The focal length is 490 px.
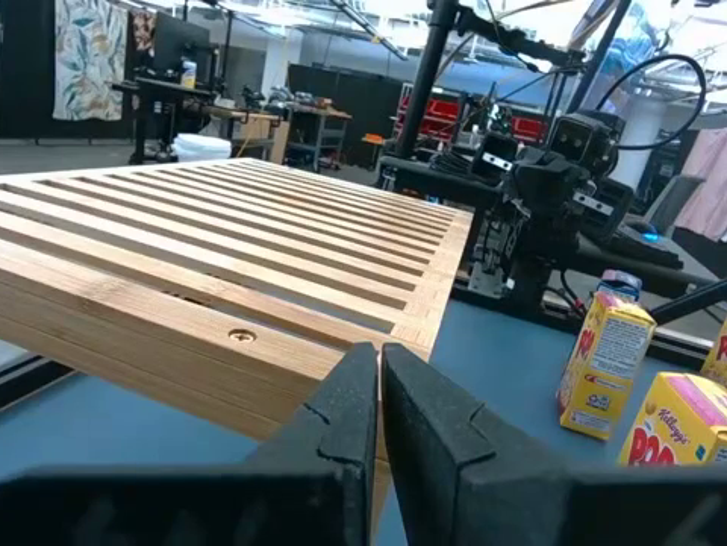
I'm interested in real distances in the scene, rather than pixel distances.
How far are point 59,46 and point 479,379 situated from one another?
234.56 inches

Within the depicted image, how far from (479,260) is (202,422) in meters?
0.609

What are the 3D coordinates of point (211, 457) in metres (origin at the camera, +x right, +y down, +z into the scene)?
(-0.107, 0.129, 0.335)

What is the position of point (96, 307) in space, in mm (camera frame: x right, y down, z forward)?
(-84, 11, 149)

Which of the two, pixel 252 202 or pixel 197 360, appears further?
pixel 252 202

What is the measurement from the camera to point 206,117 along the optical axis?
467.5 centimetres

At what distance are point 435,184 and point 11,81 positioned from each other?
204.02 inches

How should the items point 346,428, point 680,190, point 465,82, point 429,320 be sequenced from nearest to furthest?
point 346,428 < point 429,320 < point 680,190 < point 465,82

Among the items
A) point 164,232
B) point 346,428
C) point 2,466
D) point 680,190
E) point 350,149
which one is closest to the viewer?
point 346,428

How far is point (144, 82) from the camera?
150.52 inches

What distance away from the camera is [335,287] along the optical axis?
0.215 meters

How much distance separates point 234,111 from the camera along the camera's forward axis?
4491mm

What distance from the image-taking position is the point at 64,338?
15.5cm

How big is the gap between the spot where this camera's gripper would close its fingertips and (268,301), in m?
0.079

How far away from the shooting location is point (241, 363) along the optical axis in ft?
0.460

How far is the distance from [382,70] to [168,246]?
6.087 m

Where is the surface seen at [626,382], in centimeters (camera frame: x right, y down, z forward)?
(23.1, 9.7, 44.3)

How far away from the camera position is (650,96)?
5.028 meters

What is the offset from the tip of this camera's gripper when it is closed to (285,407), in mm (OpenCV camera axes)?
(-26, 18, 30)

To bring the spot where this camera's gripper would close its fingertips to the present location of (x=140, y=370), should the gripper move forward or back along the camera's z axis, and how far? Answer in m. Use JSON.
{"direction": "forward", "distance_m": 0.040}

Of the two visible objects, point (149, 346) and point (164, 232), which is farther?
point (164, 232)

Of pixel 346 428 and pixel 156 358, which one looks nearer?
pixel 346 428

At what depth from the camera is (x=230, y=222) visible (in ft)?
0.884

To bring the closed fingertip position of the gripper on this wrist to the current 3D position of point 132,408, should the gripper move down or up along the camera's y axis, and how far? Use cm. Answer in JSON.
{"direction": "down", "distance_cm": 8.3}

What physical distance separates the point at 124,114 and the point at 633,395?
6.394 m

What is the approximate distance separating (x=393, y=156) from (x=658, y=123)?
193.72 inches

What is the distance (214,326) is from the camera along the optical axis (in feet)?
0.492
